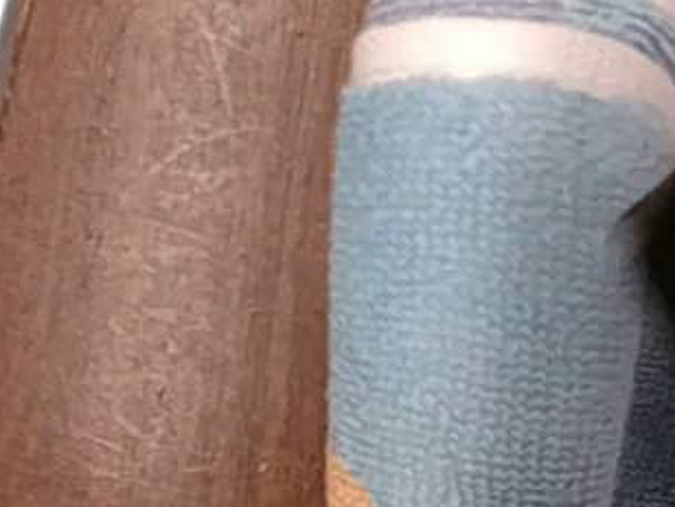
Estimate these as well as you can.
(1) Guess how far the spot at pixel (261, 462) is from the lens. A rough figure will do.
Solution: 0.11 m
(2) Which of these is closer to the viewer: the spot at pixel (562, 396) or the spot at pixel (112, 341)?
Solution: The spot at pixel (562, 396)
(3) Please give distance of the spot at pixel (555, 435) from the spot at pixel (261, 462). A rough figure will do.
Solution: 0.05 m
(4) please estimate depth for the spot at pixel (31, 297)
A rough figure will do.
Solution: 0.11 m
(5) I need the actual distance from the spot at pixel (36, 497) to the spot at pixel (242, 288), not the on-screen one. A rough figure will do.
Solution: 0.05 m
